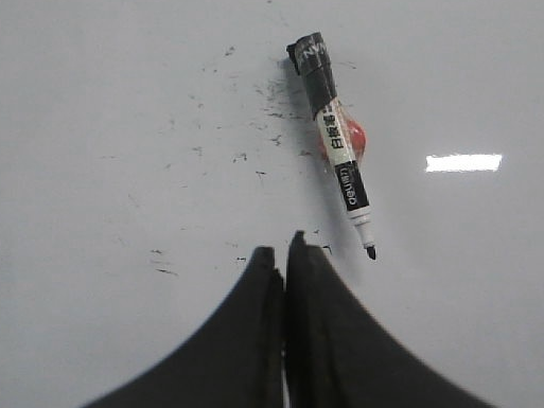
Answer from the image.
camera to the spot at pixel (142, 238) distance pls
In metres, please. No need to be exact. 0.33
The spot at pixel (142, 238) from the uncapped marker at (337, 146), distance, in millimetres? 135
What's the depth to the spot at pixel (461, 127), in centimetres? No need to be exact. 32
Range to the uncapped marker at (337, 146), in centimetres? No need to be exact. 31
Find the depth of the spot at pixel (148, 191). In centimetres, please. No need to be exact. 33
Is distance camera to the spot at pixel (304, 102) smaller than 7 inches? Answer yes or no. no
